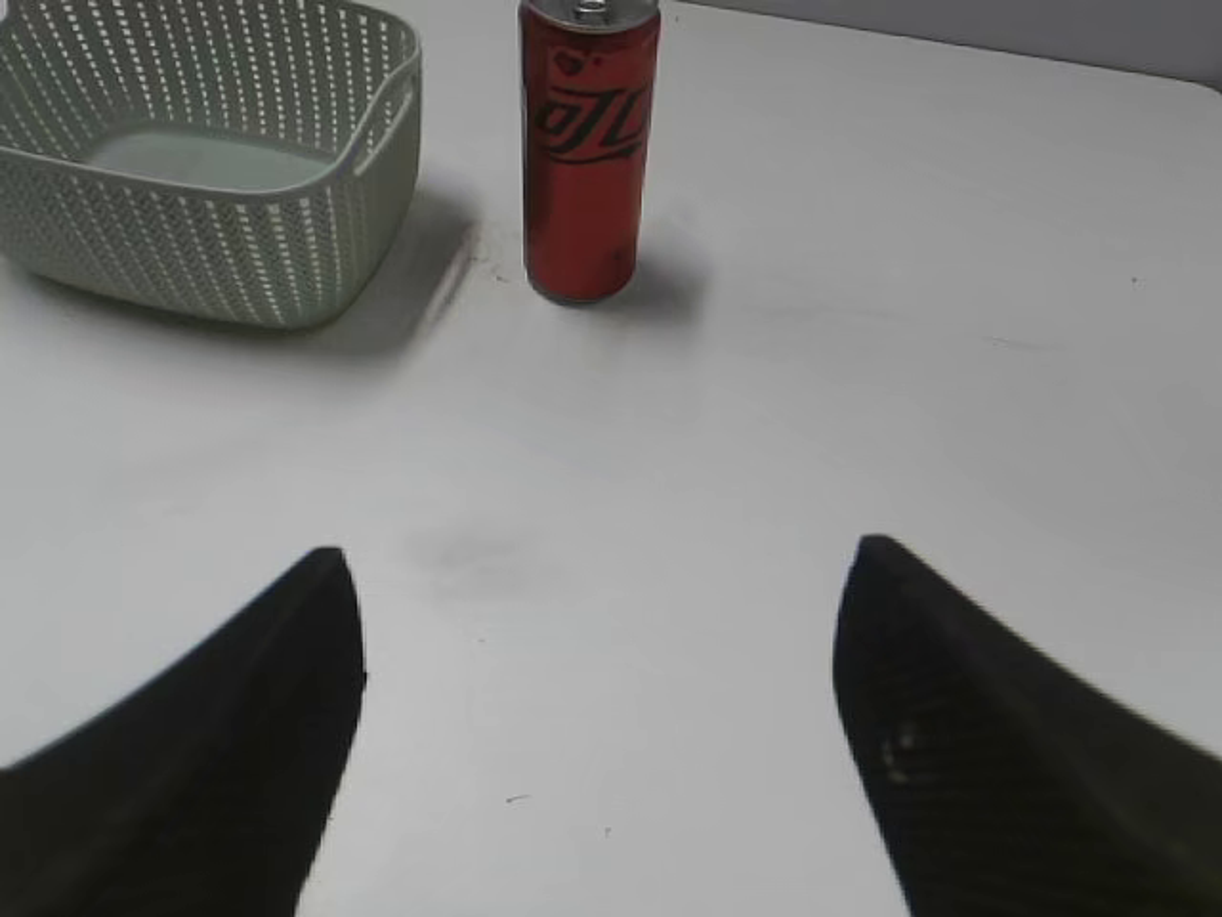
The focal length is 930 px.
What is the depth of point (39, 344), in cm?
41.3
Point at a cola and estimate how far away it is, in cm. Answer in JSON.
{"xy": [590, 149], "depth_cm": 37.9}
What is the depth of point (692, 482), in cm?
38.4
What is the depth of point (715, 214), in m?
0.493
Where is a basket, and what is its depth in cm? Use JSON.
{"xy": [212, 161], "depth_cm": 49.3}
